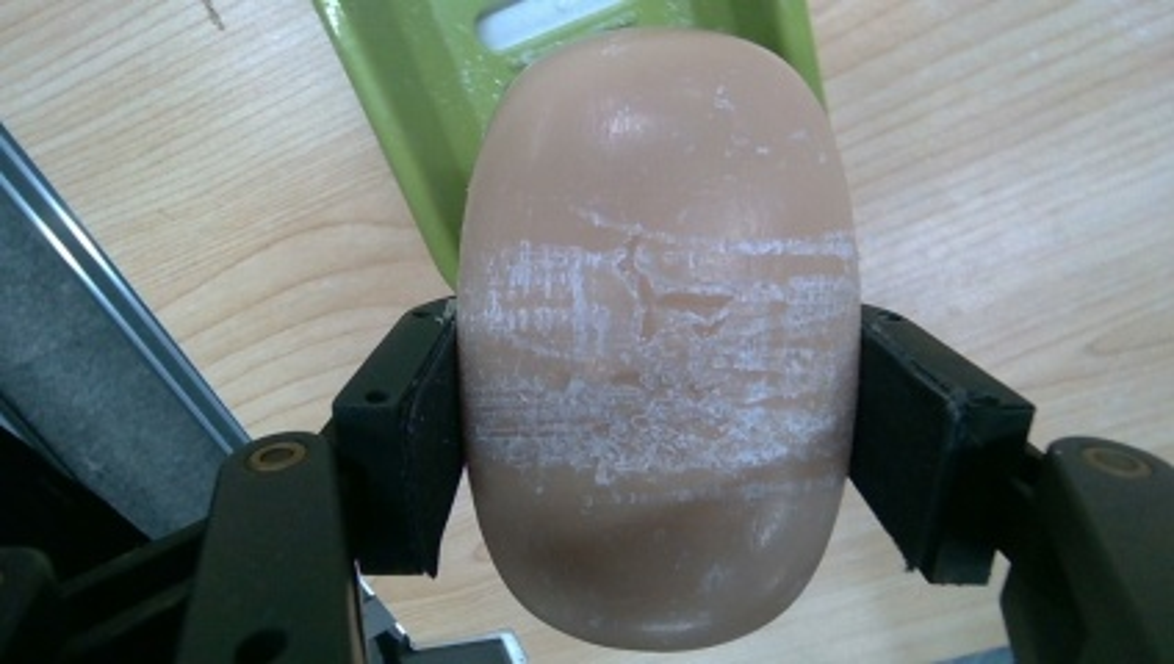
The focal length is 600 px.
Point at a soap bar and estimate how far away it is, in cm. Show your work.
Position in the image: (657, 294)
Edge pixels: (461, 338), (856, 338)
Size in pixels = 856 - 461 = 395 px
Actual size ~ 5.0 cm
Depth = focal length * actual size / size in pixels = 600 * 5.0 / 395 = 7.6 cm
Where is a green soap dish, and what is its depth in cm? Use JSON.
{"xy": [433, 53], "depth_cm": 14.4}
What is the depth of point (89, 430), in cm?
103.3
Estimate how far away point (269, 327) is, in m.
0.191
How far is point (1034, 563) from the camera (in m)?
0.064
